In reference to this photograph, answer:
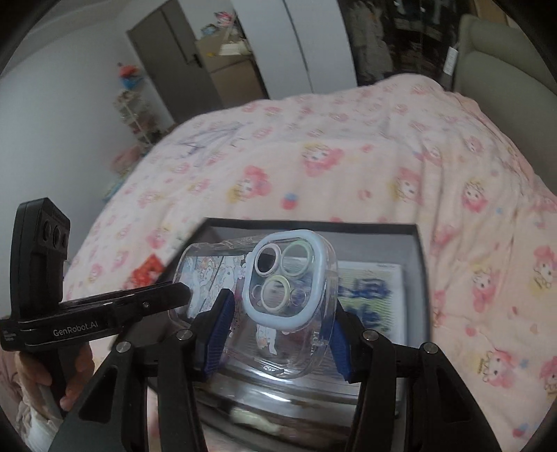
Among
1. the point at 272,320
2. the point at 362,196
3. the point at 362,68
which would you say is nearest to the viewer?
the point at 272,320

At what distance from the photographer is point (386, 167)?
0.34 m

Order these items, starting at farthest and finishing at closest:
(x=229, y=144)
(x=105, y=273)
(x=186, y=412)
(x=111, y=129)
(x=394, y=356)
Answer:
1. (x=111, y=129)
2. (x=229, y=144)
3. (x=105, y=273)
4. (x=394, y=356)
5. (x=186, y=412)

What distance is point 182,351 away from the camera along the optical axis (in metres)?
0.06

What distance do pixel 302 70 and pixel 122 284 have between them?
1697 millimetres

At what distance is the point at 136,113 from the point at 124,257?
2052 mm

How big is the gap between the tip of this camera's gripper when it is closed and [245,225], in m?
0.18

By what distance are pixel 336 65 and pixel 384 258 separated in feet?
5.25

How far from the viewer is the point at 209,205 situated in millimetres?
440

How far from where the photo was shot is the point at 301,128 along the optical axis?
0.66m

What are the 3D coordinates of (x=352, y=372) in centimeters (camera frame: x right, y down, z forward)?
(2.7, 4.8, 6.2)

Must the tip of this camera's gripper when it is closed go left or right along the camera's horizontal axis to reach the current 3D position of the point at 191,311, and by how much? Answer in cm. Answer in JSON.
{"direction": "left", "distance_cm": 6.3}

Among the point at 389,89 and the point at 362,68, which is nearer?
the point at 389,89

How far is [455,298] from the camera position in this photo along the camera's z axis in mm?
248

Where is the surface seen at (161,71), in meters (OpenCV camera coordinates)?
(-1.321, -1.909, 1.638)

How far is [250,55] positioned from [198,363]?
187.8 cm

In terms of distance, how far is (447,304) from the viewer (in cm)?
24.9

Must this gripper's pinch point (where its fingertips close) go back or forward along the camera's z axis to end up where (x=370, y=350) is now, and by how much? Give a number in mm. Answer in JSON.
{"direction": "back", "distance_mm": 64}

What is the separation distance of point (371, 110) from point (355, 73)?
0.97 meters

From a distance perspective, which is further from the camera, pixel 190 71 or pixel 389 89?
pixel 190 71

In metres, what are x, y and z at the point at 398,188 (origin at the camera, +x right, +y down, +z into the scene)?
(0.217, -0.088, 0.330)

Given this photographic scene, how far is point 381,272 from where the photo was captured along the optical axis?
0.22m

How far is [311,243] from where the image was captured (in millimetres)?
109

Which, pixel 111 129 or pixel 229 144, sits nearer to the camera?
pixel 229 144

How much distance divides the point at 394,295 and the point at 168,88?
110.01 inches

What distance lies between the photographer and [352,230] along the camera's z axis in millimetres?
232

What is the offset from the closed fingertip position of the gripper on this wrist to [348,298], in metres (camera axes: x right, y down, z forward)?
(0.075, 0.027, 0.083)
